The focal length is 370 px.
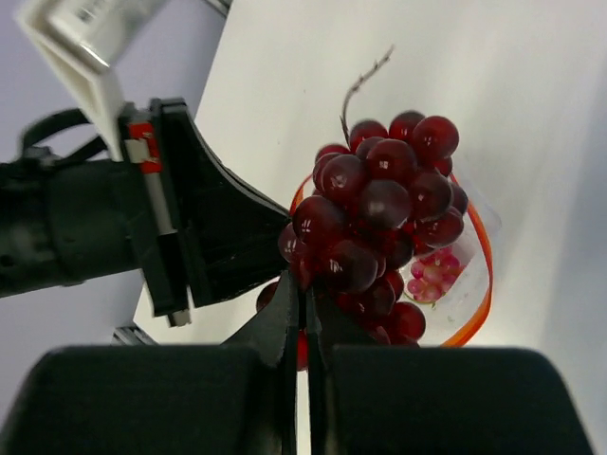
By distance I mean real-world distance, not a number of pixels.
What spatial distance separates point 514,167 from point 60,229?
0.415 m

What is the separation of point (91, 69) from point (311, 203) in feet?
0.307

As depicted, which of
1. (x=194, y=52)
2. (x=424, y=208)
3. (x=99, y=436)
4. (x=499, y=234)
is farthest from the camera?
(x=194, y=52)

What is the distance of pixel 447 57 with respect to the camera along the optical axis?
46.2cm

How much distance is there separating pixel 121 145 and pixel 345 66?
1.568ft

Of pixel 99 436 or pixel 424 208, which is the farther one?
pixel 424 208

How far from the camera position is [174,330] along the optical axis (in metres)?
0.690

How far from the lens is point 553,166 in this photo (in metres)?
0.378

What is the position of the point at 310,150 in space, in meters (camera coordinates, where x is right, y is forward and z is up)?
(0.005, 0.566, 0.124)

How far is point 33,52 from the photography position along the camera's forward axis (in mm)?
559

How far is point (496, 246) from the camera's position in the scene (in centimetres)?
39.8

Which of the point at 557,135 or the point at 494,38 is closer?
the point at 557,135

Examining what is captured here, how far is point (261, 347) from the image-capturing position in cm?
7.6

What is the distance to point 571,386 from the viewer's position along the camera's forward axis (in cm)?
34.4

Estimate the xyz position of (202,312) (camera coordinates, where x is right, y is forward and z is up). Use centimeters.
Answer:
(-18.5, 65.4, -14.2)

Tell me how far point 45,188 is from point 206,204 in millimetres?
67

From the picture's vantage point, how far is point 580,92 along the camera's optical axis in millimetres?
374
